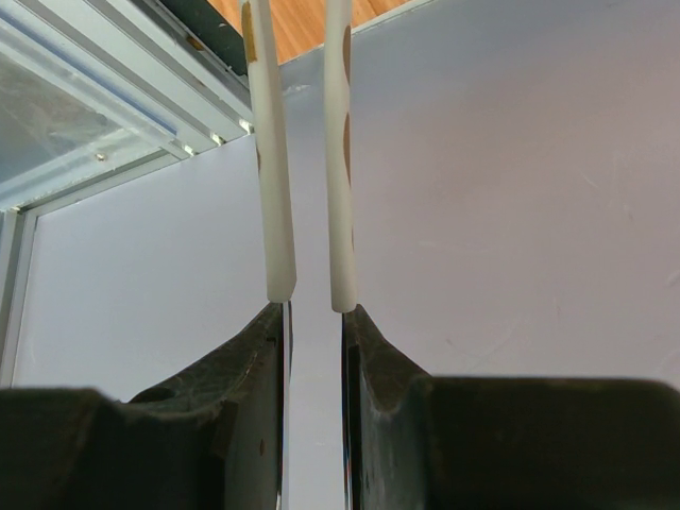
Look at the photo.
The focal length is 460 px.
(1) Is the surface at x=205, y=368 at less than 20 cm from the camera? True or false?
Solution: true
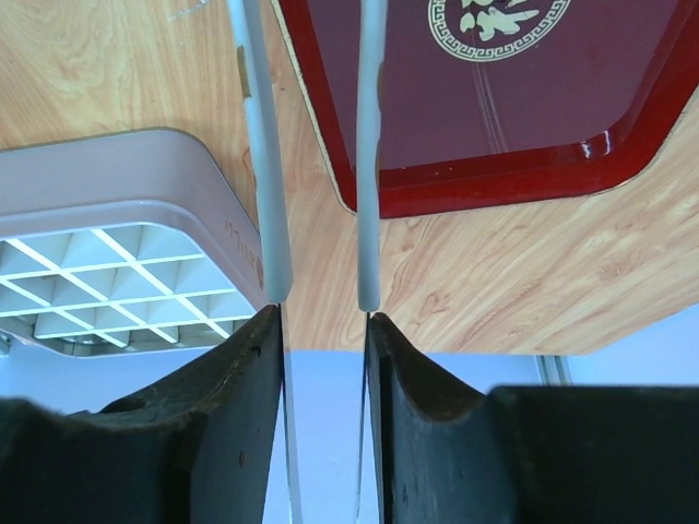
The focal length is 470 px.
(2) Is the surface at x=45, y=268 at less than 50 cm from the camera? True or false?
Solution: true
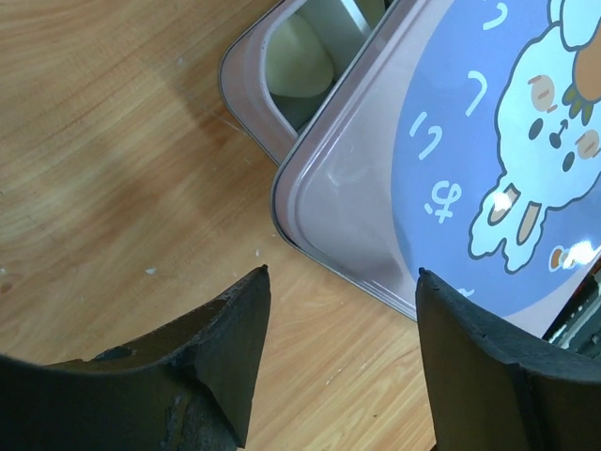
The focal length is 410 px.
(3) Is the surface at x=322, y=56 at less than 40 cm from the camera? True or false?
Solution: true
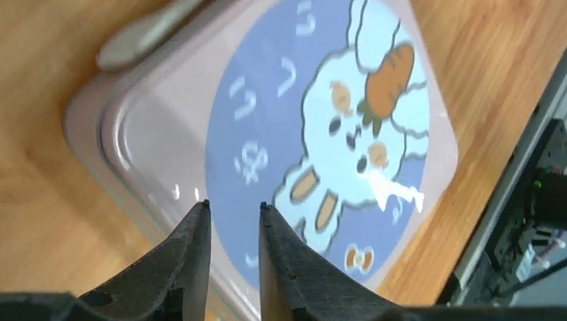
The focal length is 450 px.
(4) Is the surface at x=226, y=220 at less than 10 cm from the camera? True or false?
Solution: false
